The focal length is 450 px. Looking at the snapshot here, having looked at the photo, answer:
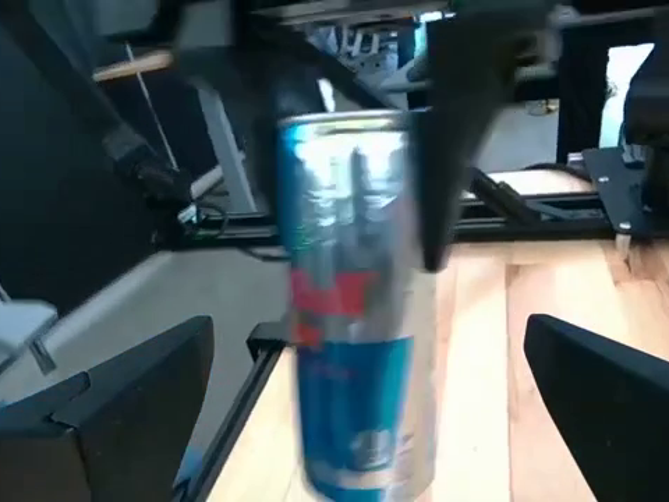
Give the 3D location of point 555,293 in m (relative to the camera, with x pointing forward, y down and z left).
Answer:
(0.411, 0.039, -0.203)

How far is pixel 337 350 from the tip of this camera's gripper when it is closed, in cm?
3.0

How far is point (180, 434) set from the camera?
8.7cm

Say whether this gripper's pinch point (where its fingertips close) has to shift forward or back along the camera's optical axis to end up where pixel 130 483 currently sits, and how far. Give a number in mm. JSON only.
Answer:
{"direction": "back", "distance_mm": 39}

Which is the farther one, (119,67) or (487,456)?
(119,67)

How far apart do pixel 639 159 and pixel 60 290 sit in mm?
2302

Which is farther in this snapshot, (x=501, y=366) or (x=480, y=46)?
(x=501, y=366)

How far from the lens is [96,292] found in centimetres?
226.2

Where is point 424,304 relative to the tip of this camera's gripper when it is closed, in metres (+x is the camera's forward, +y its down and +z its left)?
(0.028, -0.003, -0.018)

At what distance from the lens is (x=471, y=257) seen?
0.49 m

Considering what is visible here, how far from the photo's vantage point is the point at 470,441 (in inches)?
11.88

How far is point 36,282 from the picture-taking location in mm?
2008

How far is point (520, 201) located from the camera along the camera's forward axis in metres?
0.48

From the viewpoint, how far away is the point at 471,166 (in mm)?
128

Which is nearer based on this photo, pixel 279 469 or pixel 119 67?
pixel 279 469

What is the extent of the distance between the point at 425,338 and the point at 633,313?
32.2 centimetres

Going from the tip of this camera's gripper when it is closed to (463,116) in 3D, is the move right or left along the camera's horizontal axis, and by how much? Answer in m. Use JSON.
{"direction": "right", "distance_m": 0.025}

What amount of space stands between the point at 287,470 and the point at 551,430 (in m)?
0.18

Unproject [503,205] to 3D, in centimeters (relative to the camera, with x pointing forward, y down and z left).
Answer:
(47.9, -4.8, -18.0)

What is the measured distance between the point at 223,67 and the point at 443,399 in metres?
0.28

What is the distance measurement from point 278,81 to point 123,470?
0.413 feet

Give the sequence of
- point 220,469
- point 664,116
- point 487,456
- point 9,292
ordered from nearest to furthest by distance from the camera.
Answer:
point 487,456
point 220,469
point 664,116
point 9,292

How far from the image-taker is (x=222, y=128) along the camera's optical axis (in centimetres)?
234.4

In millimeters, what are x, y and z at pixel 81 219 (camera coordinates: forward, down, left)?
(2175, -153, 1237)

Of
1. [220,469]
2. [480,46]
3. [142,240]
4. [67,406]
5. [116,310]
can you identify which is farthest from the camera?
[142,240]

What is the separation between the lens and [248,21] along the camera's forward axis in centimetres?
14.3
